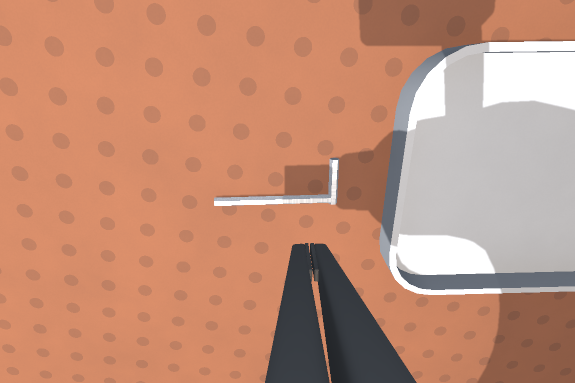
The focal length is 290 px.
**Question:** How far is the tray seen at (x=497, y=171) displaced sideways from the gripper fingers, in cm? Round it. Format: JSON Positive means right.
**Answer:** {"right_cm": 11}

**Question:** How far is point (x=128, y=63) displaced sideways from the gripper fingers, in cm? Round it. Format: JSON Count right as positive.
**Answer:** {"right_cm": -8}

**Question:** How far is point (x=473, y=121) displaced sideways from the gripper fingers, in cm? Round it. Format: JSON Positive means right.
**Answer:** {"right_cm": 9}

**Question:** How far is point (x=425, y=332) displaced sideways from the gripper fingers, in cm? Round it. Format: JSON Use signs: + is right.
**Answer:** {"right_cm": 9}

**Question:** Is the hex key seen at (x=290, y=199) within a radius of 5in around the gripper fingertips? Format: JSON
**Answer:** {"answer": true}

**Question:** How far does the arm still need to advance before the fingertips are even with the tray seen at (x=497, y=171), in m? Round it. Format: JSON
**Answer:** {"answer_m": 0.06}

